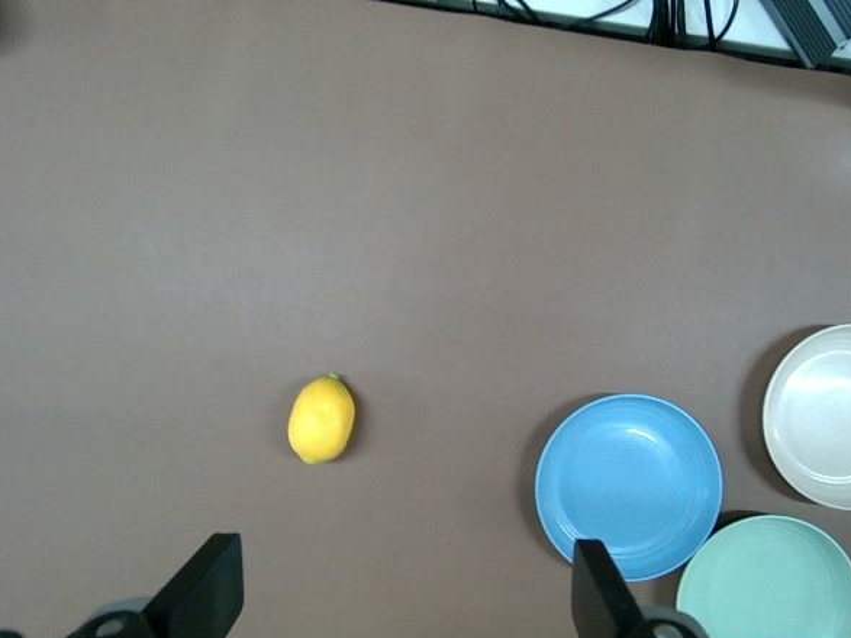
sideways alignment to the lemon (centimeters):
11.3 to the left
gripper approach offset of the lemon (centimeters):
39.6
